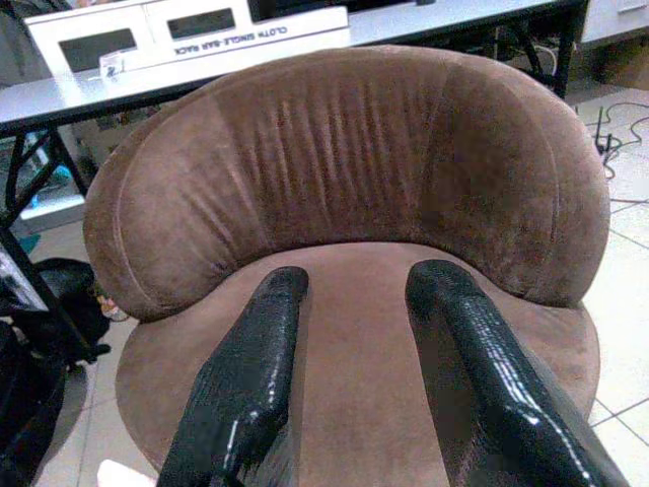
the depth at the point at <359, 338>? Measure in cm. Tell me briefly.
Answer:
Around 61 centimeters.
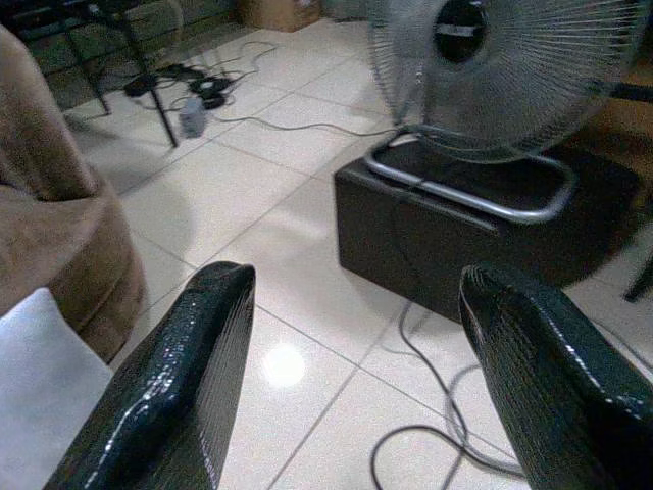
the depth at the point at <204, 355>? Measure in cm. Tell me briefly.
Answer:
Around 6 centimeters.
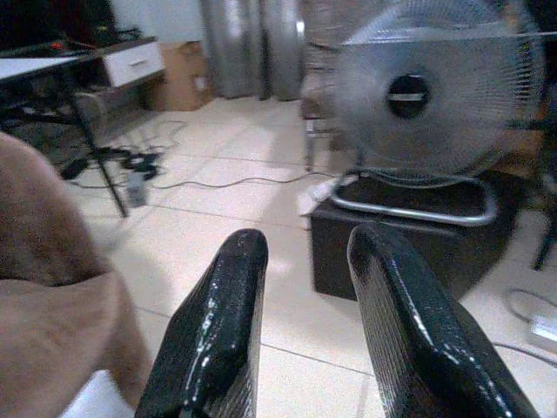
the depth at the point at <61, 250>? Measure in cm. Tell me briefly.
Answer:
Around 74 centimeters.
